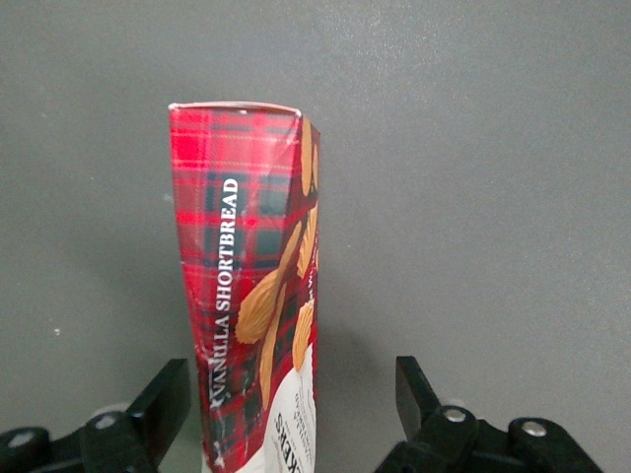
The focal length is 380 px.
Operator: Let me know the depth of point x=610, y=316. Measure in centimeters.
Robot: It's about 23.2 centimetres away.
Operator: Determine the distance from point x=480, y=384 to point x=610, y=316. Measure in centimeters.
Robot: The distance is about 8.9 centimetres.
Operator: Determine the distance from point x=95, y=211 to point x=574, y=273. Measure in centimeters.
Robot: approx 28.9 centimetres
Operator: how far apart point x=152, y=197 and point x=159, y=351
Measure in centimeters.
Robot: They're about 9.8 centimetres apart.
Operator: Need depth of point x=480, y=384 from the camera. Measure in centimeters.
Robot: That's 24.2 centimetres.
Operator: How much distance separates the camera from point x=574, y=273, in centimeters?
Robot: 22.8 centimetres or so.
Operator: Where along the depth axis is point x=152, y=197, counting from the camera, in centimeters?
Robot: Estimated at 22.5 centimetres.
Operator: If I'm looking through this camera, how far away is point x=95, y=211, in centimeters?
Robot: Maybe 22.7 centimetres.
